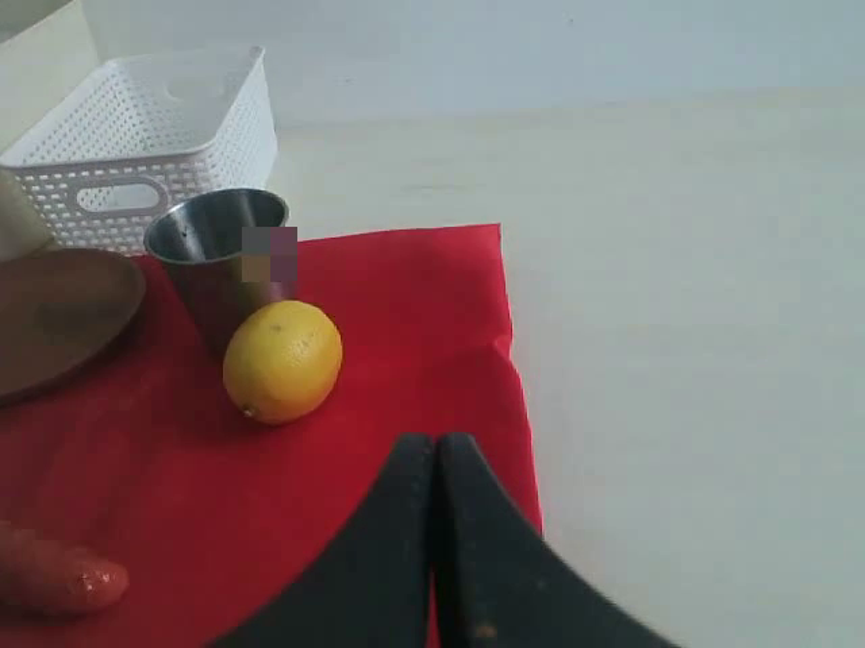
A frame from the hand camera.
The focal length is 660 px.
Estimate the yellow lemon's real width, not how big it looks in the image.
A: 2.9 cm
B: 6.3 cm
B
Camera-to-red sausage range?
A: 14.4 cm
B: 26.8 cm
B
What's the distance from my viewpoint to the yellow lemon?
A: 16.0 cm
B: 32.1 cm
B
